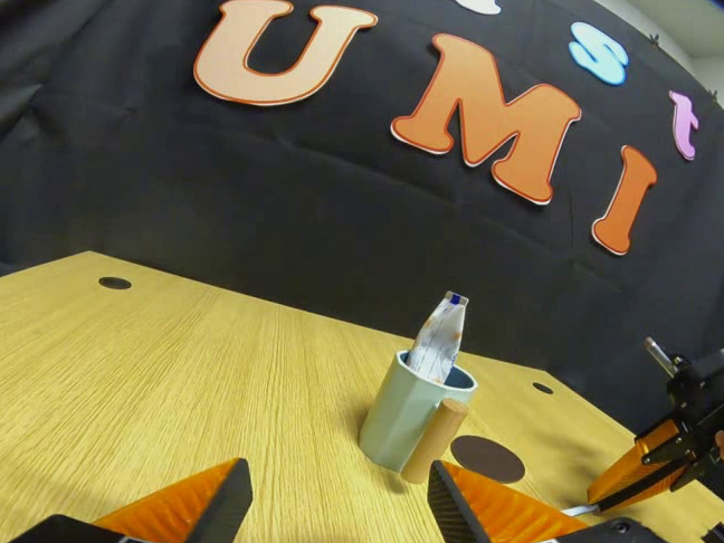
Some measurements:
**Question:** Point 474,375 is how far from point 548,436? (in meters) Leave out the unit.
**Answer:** 0.21

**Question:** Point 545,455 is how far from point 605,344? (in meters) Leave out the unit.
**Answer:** 0.62

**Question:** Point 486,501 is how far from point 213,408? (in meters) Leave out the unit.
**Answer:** 0.26

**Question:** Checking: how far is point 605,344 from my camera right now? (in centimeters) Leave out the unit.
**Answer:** 83

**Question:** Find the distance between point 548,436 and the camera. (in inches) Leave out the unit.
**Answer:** 18

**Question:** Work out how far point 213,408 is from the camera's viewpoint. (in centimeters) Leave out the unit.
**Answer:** 28

